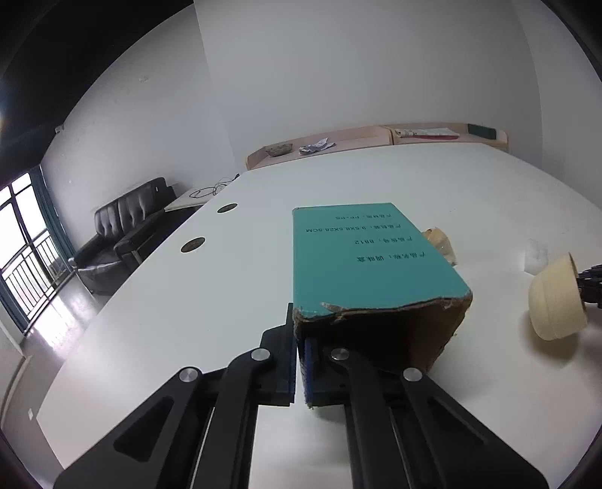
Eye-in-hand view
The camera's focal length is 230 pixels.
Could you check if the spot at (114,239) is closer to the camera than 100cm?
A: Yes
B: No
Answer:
B
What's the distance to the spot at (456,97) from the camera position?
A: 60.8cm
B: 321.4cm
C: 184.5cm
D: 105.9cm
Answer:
D
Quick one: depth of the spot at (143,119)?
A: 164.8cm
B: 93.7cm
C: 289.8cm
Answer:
A
